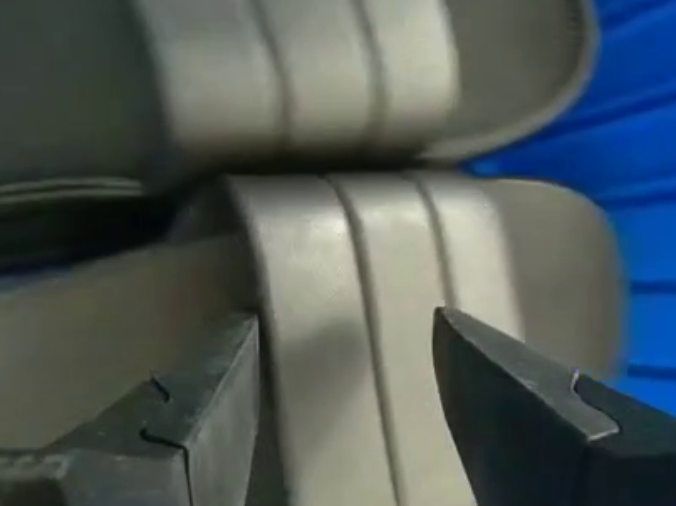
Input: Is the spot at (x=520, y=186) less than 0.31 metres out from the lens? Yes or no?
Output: yes
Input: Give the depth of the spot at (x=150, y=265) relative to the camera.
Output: 0.127 metres
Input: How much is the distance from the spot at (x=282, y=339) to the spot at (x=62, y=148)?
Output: 0.076 metres
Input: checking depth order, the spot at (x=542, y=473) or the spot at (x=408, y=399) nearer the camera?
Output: the spot at (x=542, y=473)
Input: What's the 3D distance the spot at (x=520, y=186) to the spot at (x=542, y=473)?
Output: 0.109 metres
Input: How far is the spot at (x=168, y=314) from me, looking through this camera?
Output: 0.127 metres
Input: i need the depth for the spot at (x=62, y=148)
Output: 0.133 metres
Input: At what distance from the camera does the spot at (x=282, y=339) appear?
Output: 0.113 metres
